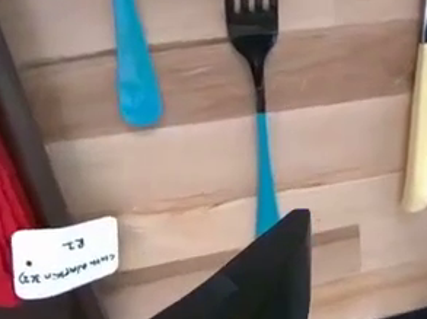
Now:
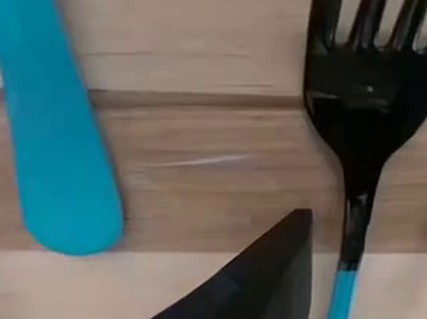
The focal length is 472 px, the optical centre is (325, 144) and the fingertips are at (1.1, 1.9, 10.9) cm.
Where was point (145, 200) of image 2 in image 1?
[170, 96]
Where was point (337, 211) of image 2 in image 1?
[251, 90]
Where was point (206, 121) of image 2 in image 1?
[192, 53]
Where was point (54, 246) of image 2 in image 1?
[132, 123]
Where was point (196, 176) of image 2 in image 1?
[190, 81]
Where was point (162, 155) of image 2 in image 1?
[176, 71]
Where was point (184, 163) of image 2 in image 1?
[185, 74]
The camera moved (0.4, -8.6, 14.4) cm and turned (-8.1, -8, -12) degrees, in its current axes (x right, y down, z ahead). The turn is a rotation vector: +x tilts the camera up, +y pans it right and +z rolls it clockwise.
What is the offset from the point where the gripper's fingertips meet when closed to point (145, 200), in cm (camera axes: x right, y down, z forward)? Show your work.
In image 1: (170, 96)
Lens distortion: small
Corrected for the turn = (170, 96) rotated by (8.1, 8, 12) degrees = (257, 6)
Parallax in y = 6 - 200 = -194 px
Pixels from centre = 6 - 144 = -138 px
Depth = (focal length × move down - pixels from centre × move ahead) / parallax = (472 × (-8.6) - (-138) × 14.4) / (-194) = (-4059.2 - (-1987.2)) / (-194) = -2072 / (-194) = 10.7 cm
Right of the camera = (x - centre x) × depth / focal length = (145 - 325) × 10.7 / 472 = -4.1 cm
Down from the camera = (y - centre y) × depth / focal length = (200 - 144) × 10.7 / 472 = 1.3 cm
From the fingertips = (right, down, depth) - fingertips = (-4.1, 1.3, 10.7) - (1.1, 1.9, 10.9) = (-5.2, -0.6, -0.2) cm
Between the fingers? no
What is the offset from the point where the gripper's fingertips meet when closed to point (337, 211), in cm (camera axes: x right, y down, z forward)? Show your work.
In image 1: (251, 90)
Lens distortion: small
Corrected for the turn = (251, 90) rotated by (8.1, 8, 12) degrees = (336, 14)
Parallax in y = 14 - 211 = -197 px
Pixels from centre = 14 - 144 = -130 px
Depth = (focal length × move down - pixels from centre × move ahead) / parallax = (472 × (-8.6) - (-130) × 14.4) / (-197) = (-4059.2 - (-1872)) / (-197) = -2187.2 / (-197) = 11.1 cm
Right of the camera = (x - centre x) × depth / focal length = (337 - 325) × 11.1 / 472 = 0.3 cm
Down from the camera = (y - centre y) × depth / focal length = (211 - 144) × 11.1 / 472 = 1.6 cm
From the fingertips = (right, down, depth) - fingertips = (0.3, 1.6, 11.1) - (1.1, 1.9, 10.9) = (-0.8, -0.3, 0.2) cm
Between the fingers? yes
